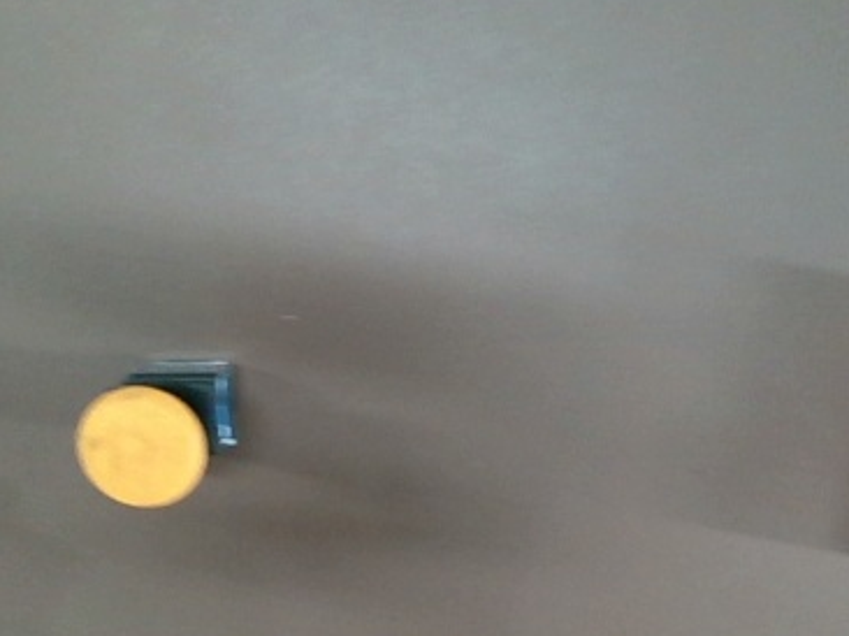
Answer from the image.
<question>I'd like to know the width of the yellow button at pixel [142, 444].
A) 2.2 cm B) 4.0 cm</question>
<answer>B</answer>
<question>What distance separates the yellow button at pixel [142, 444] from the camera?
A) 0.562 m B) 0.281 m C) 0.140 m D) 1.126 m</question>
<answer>B</answer>
